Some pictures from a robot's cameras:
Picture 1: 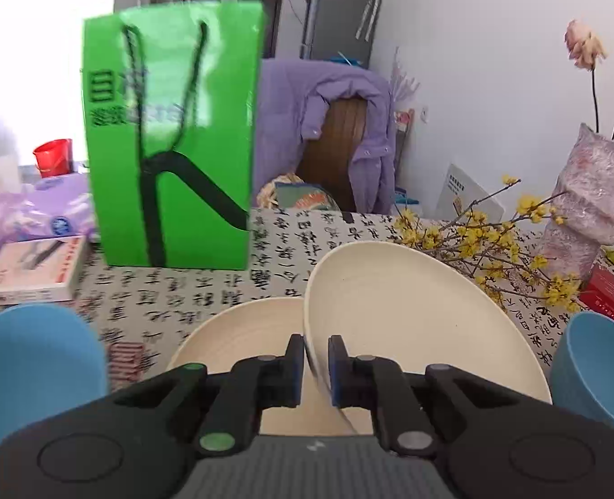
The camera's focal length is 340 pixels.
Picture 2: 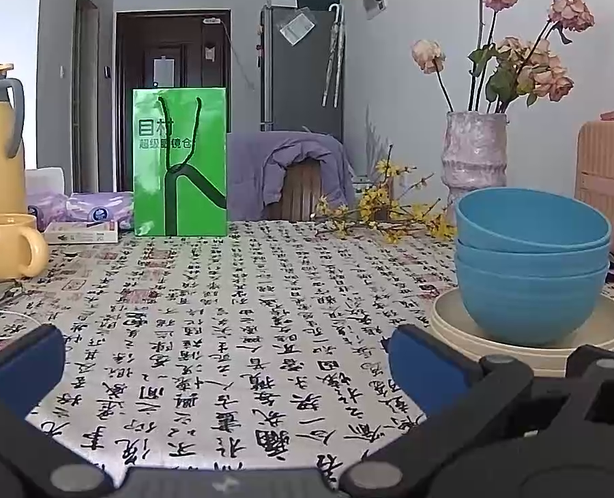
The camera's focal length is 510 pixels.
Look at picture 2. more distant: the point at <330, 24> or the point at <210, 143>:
point at <330, 24>
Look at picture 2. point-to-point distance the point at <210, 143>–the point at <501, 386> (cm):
83.2
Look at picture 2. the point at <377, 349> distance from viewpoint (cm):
45.8
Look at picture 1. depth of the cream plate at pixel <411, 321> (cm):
20.4
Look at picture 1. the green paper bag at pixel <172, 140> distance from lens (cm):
27.2
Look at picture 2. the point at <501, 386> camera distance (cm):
9.0
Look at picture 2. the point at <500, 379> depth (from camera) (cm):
9.2
